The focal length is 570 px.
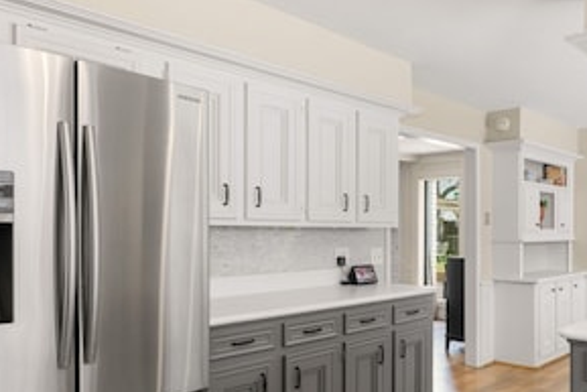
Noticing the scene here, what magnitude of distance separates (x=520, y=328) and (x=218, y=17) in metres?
3.85

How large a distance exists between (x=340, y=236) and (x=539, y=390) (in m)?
2.12

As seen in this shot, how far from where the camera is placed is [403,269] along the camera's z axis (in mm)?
8264

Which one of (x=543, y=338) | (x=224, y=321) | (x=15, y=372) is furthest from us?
(x=543, y=338)

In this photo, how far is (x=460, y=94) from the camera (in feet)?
16.0

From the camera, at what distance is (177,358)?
2.10 metres

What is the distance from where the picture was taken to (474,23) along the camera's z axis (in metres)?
3.29

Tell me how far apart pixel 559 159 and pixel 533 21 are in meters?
3.14

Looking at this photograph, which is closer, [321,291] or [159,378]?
[159,378]

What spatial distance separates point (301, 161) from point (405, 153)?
4588 mm

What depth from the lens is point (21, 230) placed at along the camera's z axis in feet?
5.99

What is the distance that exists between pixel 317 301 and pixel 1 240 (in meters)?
1.64

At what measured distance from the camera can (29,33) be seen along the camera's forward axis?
2535mm

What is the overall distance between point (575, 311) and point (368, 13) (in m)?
4.21

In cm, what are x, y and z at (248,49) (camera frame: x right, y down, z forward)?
(-21, -78, 325)

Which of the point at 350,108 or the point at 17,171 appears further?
the point at 350,108

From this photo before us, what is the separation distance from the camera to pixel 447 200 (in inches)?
318

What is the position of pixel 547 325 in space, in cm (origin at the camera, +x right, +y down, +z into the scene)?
(248, 127, 513)

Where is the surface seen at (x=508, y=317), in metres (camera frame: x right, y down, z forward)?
(2.09, 1.18, 5.16)

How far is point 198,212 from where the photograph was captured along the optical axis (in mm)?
2199

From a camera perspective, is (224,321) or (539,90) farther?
(539,90)

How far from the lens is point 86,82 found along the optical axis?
196 centimetres

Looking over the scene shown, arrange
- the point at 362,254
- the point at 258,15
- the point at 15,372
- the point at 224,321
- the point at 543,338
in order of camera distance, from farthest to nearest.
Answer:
1. the point at 543,338
2. the point at 362,254
3. the point at 258,15
4. the point at 224,321
5. the point at 15,372
